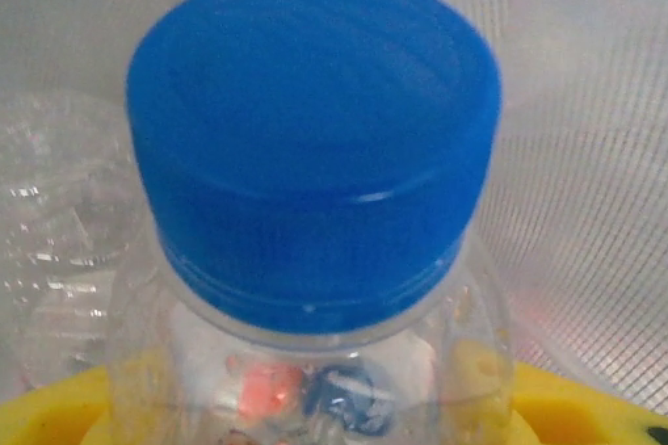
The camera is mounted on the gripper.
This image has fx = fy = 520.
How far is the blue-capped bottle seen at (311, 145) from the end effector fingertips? My estimate: 4.8 cm.
